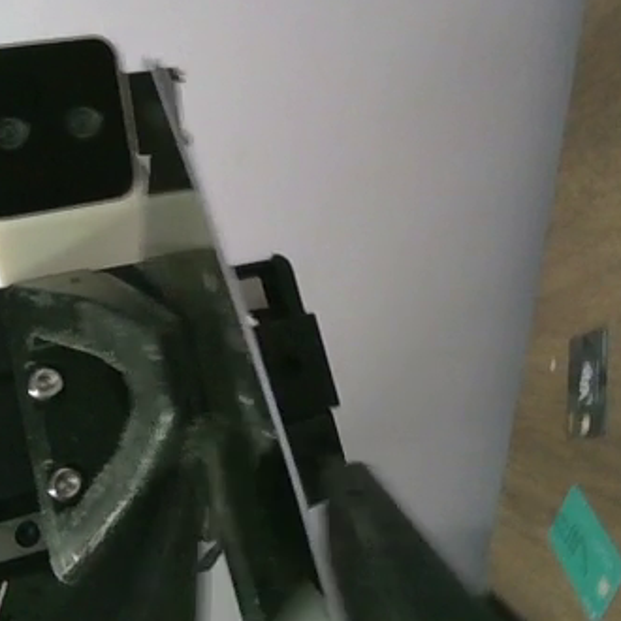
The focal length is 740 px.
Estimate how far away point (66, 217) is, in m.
0.185
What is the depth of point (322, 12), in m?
0.761
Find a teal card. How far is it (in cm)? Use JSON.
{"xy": [589, 559], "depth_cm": 52.2}
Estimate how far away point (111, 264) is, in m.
0.192
